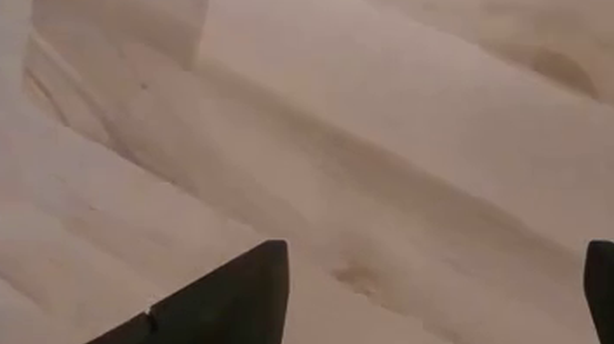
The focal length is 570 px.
[request] Given pixel 18,11 and pixel 369,264, return the one farther from the camera.
[reply] pixel 18,11
[request] Given pixel 180,30 and pixel 580,249, return the one farther from the camera.
[reply] pixel 180,30
[request] If you measured straight from pixel 547,204 to pixel 580,249 with a ruler, what would you get (cm)?
[reply] 1.7 cm
[request] Depth estimate for pixel 569,169, please. (Unit: cm)
[reply] 15.3 cm
[request] How distant is pixel 180,30 from pixel 569,169 (cm)?
[reply] 14.1 cm
